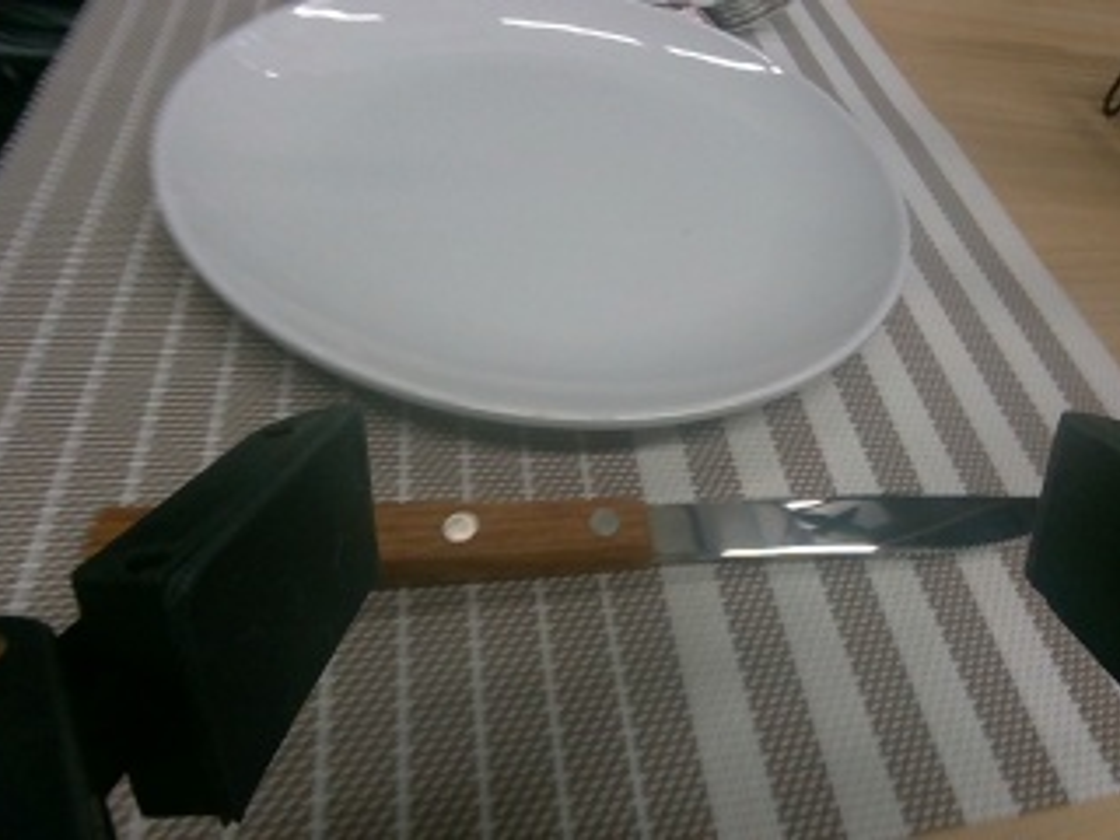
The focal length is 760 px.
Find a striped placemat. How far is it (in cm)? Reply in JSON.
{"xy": [799, 698], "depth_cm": 14.2}
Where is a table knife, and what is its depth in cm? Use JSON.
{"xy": [446, 540], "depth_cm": 13.7}
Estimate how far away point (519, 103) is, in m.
0.249
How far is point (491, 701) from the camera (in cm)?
13.2
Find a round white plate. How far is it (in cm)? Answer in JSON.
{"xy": [523, 201], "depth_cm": 21.9}
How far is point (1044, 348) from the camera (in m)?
0.221
